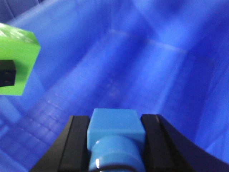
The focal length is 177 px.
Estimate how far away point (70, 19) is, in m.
0.350
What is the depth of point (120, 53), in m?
0.454
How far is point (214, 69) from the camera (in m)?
0.391
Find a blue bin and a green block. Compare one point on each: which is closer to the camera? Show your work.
Blue bin: pixel (118, 71), depth ≈ 41.9 cm
Green block: pixel (18, 62), depth ≈ 17.8 cm
Comparison: 17.8 < 41.9
Closer to the camera: green block
